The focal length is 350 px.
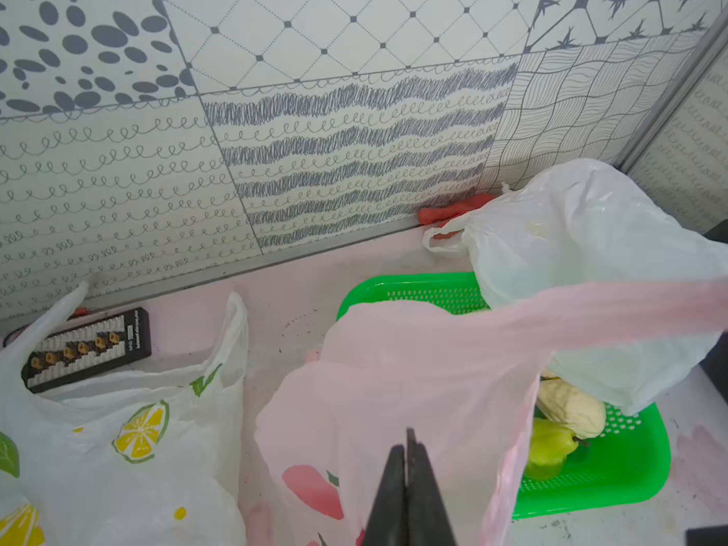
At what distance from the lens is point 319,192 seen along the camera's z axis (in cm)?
54.5

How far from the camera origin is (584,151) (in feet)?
2.189

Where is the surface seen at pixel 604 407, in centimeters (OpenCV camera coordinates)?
(30.7, 16.1, 40.7)

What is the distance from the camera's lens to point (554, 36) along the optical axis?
447 millimetres

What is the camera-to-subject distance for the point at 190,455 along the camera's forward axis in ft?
1.277

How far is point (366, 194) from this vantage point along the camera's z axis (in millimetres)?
579

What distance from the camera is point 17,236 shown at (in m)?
0.469

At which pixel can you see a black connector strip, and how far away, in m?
(85, 349), 0.508 m

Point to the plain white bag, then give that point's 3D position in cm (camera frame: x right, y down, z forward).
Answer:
[590,245], at (29.1, -3.3, 41.1)

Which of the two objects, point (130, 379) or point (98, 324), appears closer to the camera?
point (130, 379)

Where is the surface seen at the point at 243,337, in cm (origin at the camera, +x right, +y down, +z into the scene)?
(-16.7, 8.6, 52.5)

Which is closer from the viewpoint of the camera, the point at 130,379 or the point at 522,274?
the point at 522,274

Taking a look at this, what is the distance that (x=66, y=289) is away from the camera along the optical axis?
0.560 metres

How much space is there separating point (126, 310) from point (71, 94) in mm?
288

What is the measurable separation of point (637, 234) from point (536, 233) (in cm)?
12.1

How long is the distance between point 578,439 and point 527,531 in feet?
0.429

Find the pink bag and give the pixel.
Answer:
(403,375)

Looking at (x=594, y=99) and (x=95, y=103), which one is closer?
(x=95, y=103)

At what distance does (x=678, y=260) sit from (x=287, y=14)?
0.513 metres

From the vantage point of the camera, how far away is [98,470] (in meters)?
0.398

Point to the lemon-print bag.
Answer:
(80, 450)
